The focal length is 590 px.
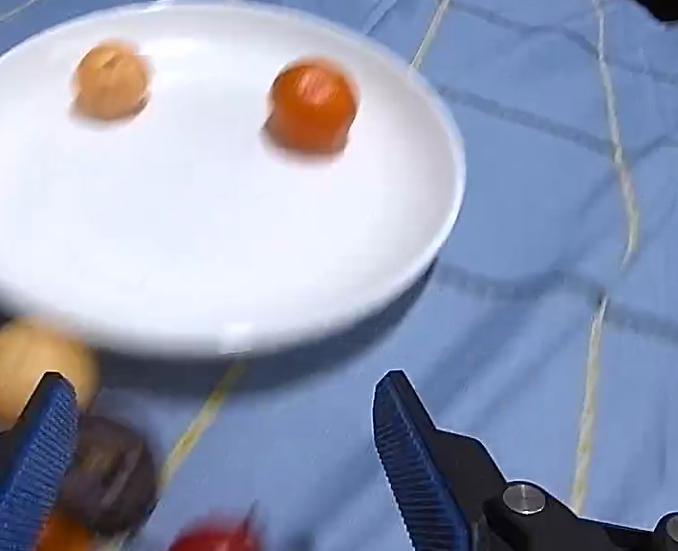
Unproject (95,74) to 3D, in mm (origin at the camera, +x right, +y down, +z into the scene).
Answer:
(-127, -107, 280)

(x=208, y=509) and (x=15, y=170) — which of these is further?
(x=15, y=170)

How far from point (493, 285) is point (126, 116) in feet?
0.696

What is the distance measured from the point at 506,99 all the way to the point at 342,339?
0.786 feet

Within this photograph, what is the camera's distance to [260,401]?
0.218 metres

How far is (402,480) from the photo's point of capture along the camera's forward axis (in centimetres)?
10.4

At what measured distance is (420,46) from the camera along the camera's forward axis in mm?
426

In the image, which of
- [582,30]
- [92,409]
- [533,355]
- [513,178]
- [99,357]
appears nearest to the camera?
[92,409]

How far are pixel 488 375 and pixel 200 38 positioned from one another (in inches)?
10.23

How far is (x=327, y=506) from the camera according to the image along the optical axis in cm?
19.3

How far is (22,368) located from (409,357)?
14.9 centimetres

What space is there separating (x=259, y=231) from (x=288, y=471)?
0.364 feet

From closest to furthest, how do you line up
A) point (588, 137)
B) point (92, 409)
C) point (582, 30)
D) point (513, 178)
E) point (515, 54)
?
point (92, 409) → point (513, 178) → point (588, 137) → point (515, 54) → point (582, 30)

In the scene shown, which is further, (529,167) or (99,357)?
(529,167)

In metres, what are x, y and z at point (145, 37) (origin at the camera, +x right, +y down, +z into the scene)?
(-0.116, -0.147, 0.328)

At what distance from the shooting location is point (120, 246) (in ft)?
0.798

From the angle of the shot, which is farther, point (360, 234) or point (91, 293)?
point (360, 234)

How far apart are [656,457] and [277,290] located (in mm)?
182

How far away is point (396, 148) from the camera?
0.988 feet

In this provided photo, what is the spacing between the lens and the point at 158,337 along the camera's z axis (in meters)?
0.186

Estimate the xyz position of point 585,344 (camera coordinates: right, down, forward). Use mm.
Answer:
(116, 33, 257)

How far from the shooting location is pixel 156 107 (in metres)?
0.310

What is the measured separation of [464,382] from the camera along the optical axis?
0.756ft
